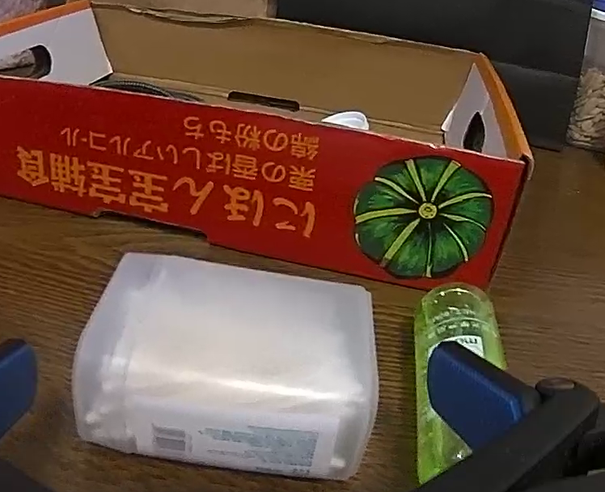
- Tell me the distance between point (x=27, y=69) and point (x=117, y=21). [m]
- 0.111 meters
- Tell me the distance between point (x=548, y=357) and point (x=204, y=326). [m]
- 0.156 meters
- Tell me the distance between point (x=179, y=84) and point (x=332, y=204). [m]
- 0.280 meters
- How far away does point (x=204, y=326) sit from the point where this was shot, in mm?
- 174 millimeters
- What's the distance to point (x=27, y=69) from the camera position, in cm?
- 38.8 centimeters
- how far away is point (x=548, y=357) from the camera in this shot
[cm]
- 24.5 centimeters
